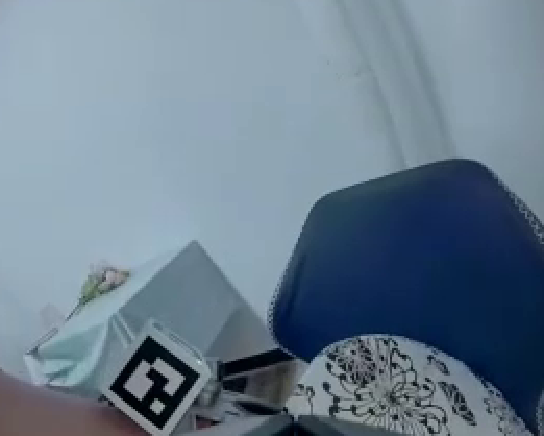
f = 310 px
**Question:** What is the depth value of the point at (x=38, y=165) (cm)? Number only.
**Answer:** 145.2

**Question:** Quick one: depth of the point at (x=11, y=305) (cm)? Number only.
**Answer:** 175.1

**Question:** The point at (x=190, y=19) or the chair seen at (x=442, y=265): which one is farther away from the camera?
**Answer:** point at (x=190, y=19)

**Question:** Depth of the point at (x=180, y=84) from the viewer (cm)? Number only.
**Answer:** 124.2

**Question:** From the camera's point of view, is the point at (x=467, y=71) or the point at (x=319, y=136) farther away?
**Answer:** point at (x=319, y=136)

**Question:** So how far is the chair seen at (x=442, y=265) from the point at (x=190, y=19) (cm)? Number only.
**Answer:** 129.1

